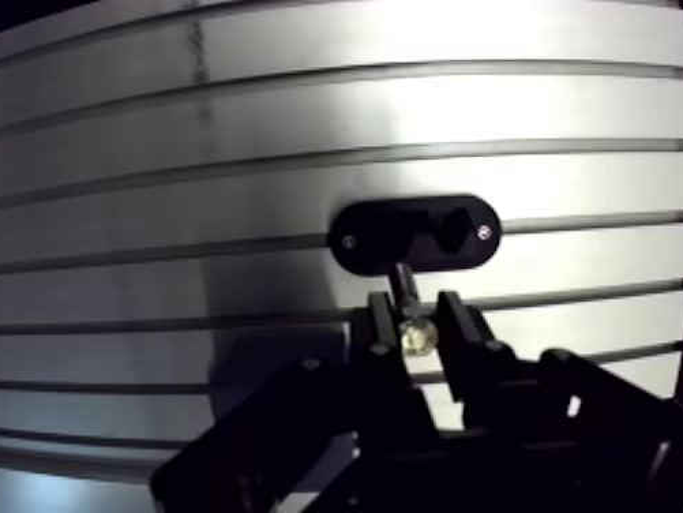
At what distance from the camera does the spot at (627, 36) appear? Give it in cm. about 28.1 centimeters
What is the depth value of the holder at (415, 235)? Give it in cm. about 30.4 centimeters
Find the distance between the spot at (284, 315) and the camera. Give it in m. about 0.338 meters
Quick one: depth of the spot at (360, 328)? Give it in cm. about 16.1 centimeters
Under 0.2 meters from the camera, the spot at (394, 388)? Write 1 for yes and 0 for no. 1
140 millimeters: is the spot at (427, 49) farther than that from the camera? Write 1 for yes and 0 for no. 1
